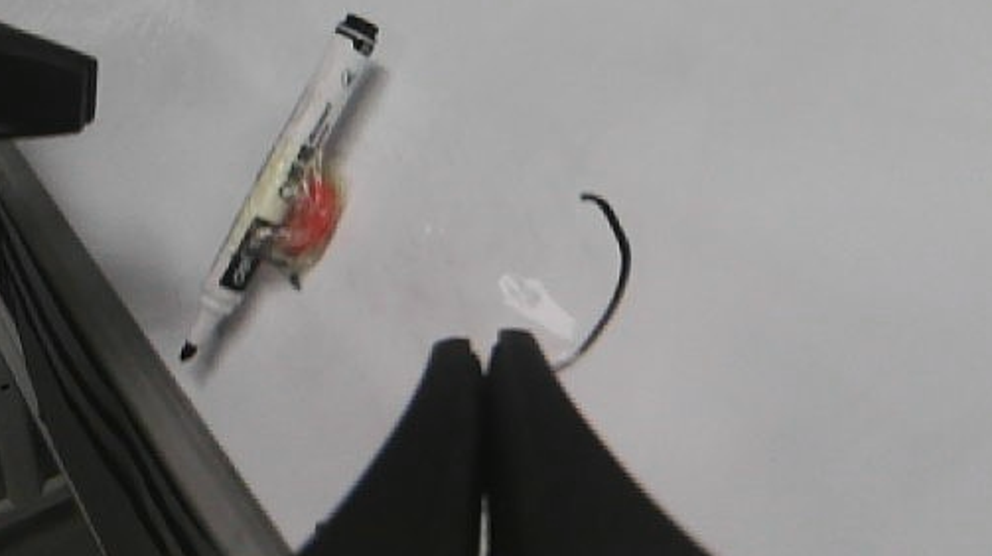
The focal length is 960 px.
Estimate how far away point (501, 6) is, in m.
0.347
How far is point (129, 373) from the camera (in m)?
0.374
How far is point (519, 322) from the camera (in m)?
0.297
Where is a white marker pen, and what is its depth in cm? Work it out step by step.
Location: (269, 204)
Edges: (185, 359), (366, 19)
Size in the image = √((366 - 185)² + (359 - 19)²) = 385 px
Actual size ≈ 13.6 cm
Depth = focal length × actual size / size in the image = 960 × 13.6 / 385 = 33.9 cm
